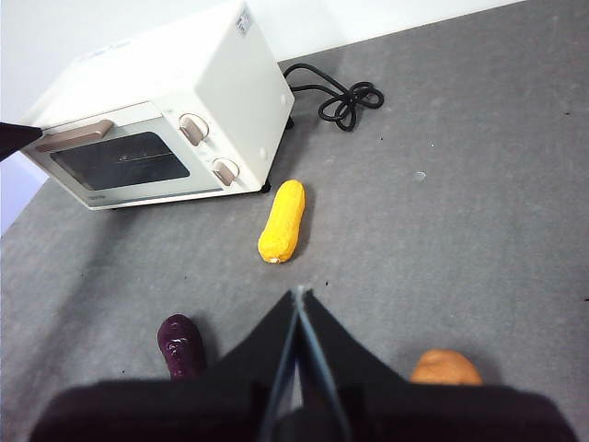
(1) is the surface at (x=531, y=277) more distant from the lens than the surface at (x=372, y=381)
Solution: Yes.
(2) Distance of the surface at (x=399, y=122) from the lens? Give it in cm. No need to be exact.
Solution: Approximately 59cm.
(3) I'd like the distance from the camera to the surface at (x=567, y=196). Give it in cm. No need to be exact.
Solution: Approximately 42cm.
